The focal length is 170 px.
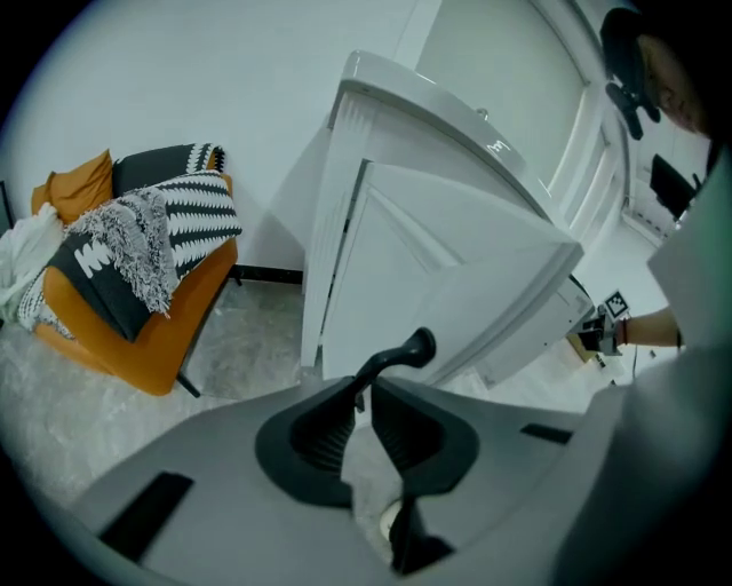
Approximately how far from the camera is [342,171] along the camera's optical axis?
24.2cm

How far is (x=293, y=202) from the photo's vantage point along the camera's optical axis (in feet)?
2.15

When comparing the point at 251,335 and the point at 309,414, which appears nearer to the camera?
the point at 309,414

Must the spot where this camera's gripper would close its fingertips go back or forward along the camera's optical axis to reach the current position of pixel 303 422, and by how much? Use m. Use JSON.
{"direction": "back", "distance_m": 0.046}

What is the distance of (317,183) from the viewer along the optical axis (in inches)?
24.40

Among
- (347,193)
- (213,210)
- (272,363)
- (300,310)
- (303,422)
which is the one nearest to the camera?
(303,422)

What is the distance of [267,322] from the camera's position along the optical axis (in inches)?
29.97

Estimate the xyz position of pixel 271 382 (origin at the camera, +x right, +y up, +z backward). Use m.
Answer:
(-0.377, -0.358, -0.600)

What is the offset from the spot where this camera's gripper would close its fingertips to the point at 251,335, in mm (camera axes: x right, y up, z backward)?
(-528, -138, -581)

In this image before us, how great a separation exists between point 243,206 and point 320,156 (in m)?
0.40

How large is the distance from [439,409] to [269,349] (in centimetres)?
79.6

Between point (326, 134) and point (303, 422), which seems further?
point (326, 134)

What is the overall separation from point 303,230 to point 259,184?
280 millimetres

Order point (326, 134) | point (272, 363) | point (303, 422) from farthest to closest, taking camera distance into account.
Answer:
point (272, 363), point (326, 134), point (303, 422)

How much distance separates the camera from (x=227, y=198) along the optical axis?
1.399ft

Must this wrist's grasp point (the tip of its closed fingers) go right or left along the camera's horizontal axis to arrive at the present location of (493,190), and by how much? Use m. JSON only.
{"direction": "right", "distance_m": 0.615}

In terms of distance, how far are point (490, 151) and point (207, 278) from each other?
4.178ft

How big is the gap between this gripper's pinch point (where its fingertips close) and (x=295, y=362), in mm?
704

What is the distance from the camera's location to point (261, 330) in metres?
0.73

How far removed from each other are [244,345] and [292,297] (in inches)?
13.78

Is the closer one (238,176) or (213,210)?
(213,210)

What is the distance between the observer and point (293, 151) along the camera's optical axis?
20.20 inches

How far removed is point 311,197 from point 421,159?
0.46m

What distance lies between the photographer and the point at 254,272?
854 millimetres

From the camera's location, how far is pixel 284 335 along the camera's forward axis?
29.58 inches

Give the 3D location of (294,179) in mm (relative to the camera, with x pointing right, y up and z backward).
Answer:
(-285, 461, -590)

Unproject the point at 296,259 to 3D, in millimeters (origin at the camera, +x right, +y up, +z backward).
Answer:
(-362, 182, -865)
